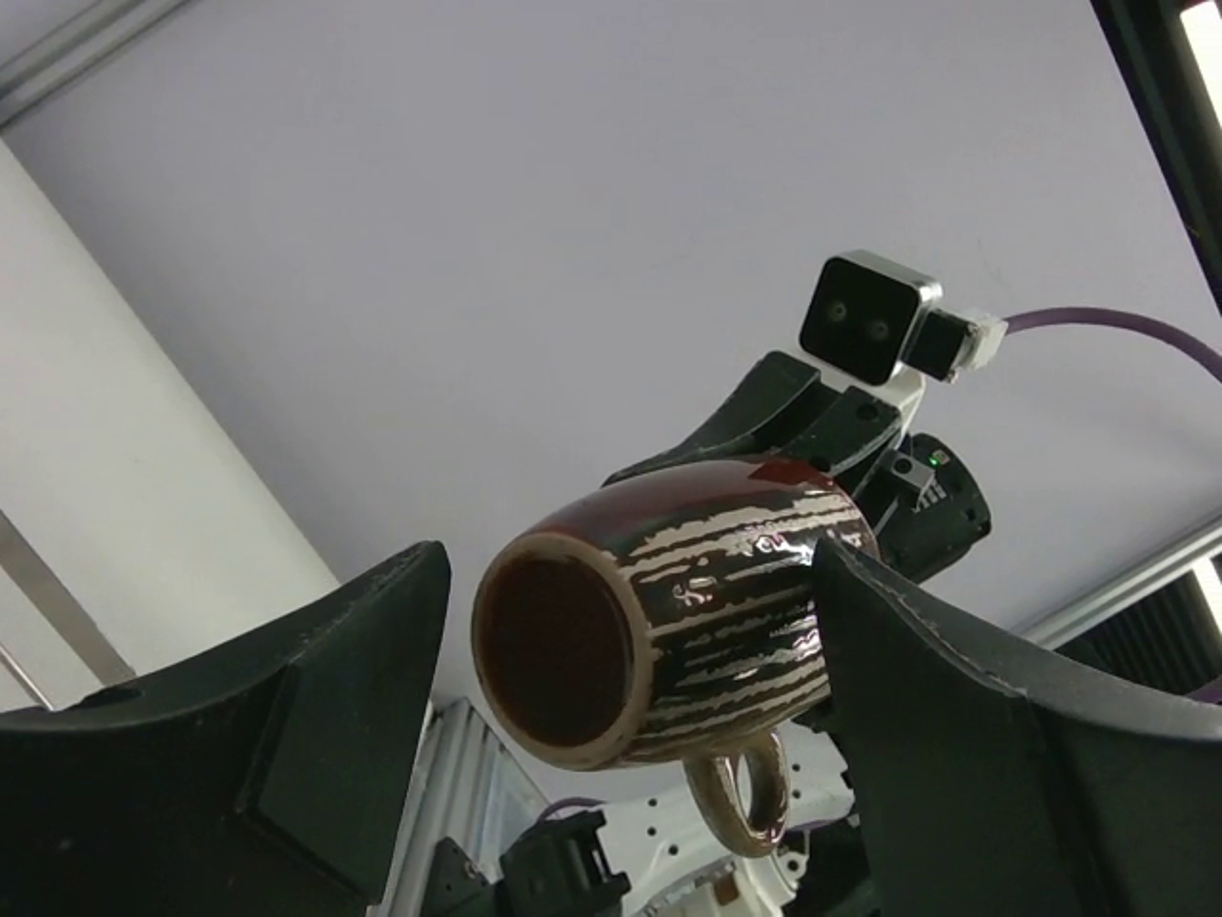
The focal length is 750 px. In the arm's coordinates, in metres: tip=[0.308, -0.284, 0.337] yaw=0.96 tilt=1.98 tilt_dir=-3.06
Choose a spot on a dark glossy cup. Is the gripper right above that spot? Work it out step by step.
Dark glossy cup: pixel (646, 629)
Going straight down, the gripper lands at: (625, 555)
Offset right in the picture: about 0.007 m
Offset up in the picture: about -0.028 m
Picture right, in the arm's axes = (cos(yaw), sin(yaw)) = (cos(0.96), sin(0.96)) = (0.574, 0.819)
Picture up, in the arm's axes = (-sin(yaw), cos(yaw)) = (-0.819, 0.574)
Move = offset right * picture right + offset up * picture up = 0.007 * (0.574, 0.819) + (-0.028) * (-0.819, 0.574) = (0.027, -0.010) m
New position = tip + move = (0.308, -0.284) + (0.027, -0.010) = (0.335, -0.294) m
Distance to move = sqrt(0.027^2 + (-0.010)^2) = 0.029 m
Lined up (within 0.02 m)? 0.029 >= 0.02, so no
